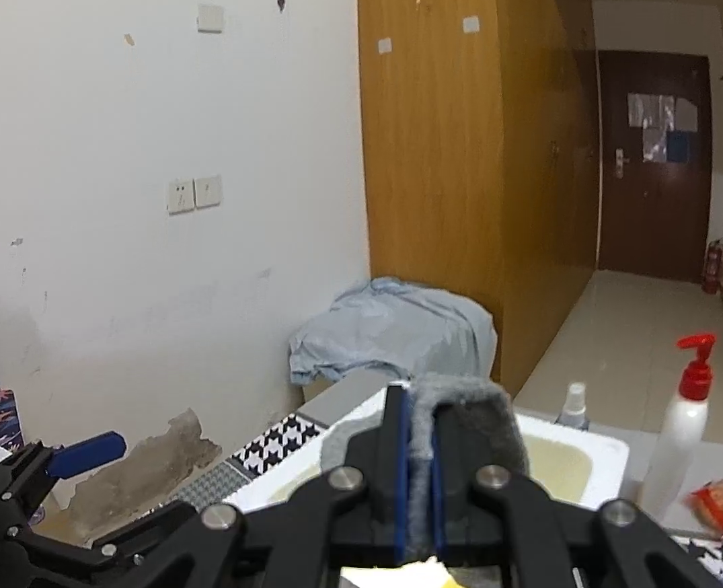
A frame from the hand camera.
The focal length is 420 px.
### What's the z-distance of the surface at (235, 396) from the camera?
Depth: 127.4 centimetres.

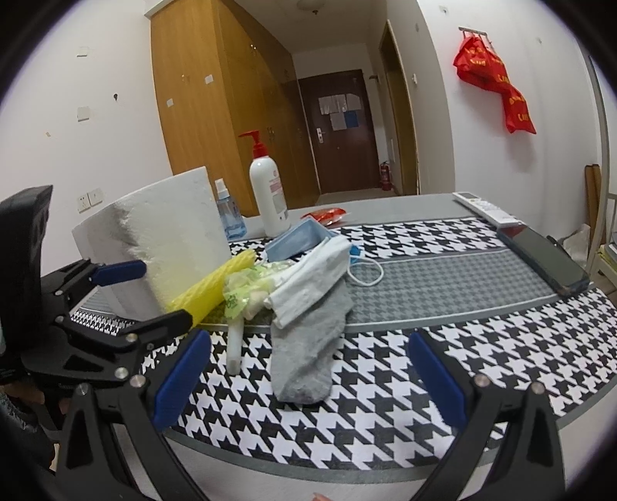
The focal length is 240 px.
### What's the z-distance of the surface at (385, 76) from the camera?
Depth: 195.3 centimetres.

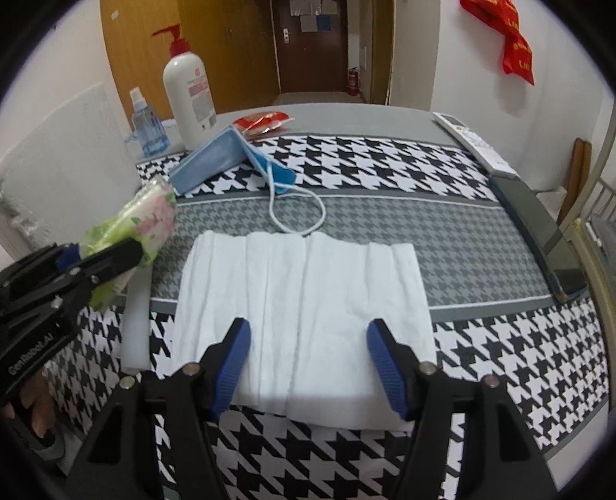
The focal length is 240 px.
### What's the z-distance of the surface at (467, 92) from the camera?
Depth: 74.6 centimetres.

